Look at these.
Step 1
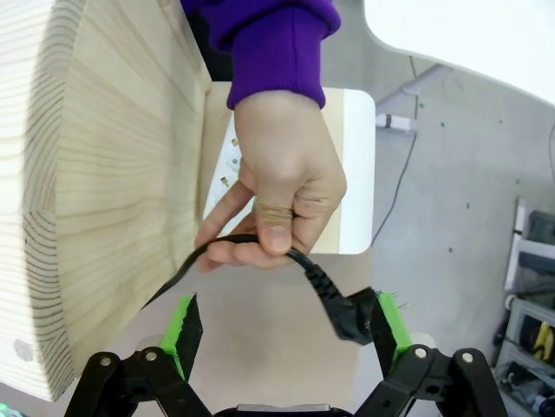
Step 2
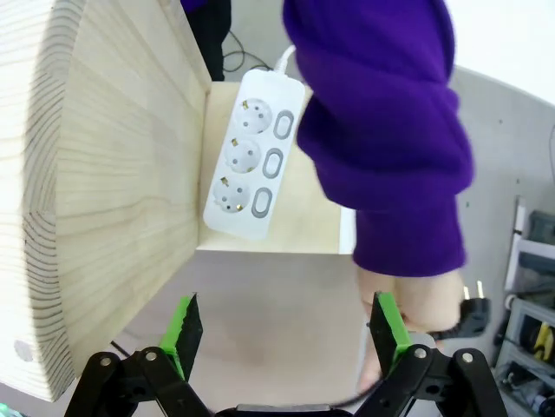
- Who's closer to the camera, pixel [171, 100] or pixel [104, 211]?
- The closer one is pixel [104, 211].
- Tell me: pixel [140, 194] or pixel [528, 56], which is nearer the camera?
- That's pixel [140, 194].
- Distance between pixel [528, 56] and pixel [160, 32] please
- Roughly 68.9 cm in a straight line.
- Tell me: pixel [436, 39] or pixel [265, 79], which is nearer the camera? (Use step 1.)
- Closer: pixel [265, 79]
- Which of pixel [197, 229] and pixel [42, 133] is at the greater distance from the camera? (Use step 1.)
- That would be pixel [197, 229].
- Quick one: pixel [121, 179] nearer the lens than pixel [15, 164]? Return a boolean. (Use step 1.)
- false
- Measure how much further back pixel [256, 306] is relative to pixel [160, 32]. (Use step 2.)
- About 26.0 cm further away.
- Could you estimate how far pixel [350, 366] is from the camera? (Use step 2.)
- About 43.9 cm from the camera.
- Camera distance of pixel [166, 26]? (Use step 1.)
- It's roughly 16.9 cm from the lens.
